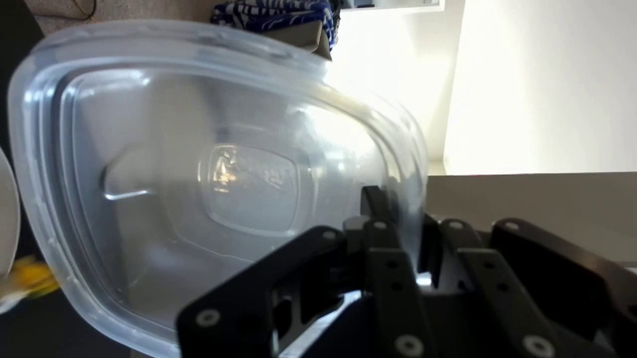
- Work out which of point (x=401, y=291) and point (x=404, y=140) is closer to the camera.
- Point (x=401, y=291).
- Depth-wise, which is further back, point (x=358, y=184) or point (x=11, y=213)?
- Point (x=11, y=213).
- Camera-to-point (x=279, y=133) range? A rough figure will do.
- 19 centimetres.
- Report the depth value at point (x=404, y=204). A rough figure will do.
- 15 centimetres.
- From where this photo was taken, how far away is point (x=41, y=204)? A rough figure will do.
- 18 centimetres.
